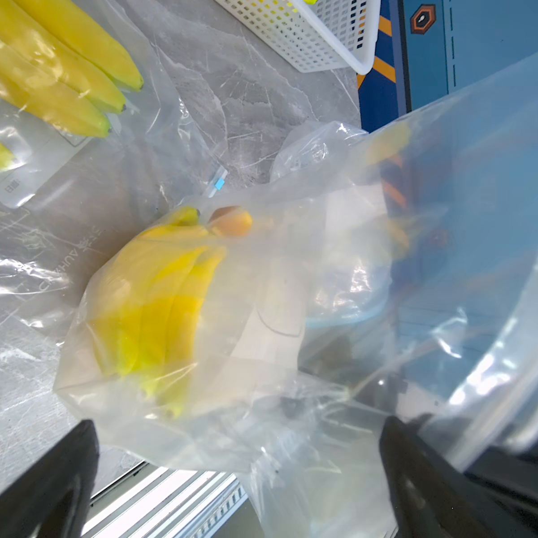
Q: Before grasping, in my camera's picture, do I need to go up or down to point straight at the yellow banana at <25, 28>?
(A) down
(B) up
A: (B)
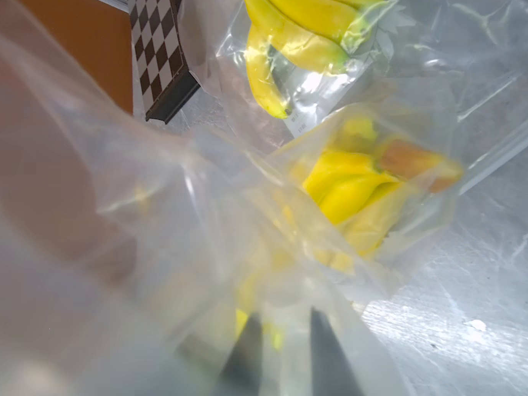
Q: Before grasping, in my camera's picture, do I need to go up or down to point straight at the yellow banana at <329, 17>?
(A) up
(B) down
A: (A)
